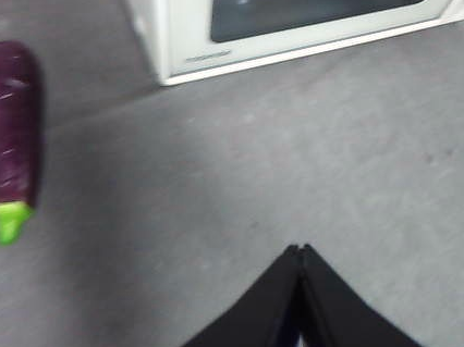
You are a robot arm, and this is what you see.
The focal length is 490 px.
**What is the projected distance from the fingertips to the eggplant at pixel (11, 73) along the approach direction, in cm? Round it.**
29 centimeters

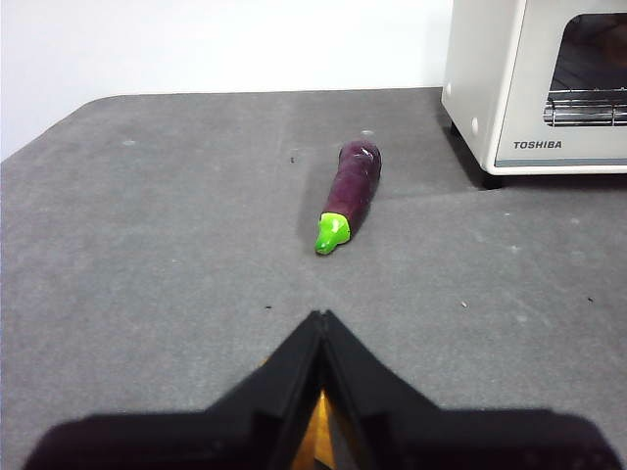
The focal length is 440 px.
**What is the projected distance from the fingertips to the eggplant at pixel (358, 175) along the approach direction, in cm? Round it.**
29 centimeters

